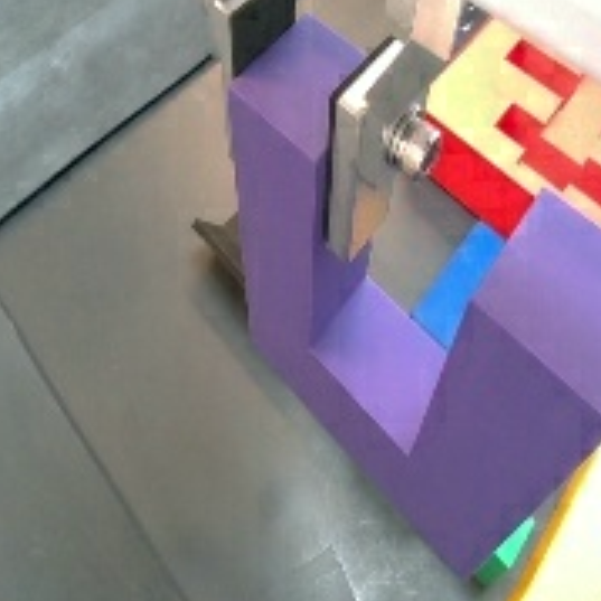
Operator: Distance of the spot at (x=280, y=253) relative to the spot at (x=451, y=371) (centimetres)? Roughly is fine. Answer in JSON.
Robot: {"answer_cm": 6}
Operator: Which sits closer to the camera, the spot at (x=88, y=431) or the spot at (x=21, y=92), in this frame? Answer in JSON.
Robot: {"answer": "spot at (x=88, y=431)"}
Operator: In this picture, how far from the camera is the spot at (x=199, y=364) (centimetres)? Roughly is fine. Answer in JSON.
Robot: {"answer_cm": 42}
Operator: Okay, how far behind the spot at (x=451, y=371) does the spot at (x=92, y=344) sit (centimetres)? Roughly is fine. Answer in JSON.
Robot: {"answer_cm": 31}
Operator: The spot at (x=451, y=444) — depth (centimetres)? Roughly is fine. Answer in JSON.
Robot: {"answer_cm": 14}
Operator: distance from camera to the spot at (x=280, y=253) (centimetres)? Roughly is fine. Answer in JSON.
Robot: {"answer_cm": 15}
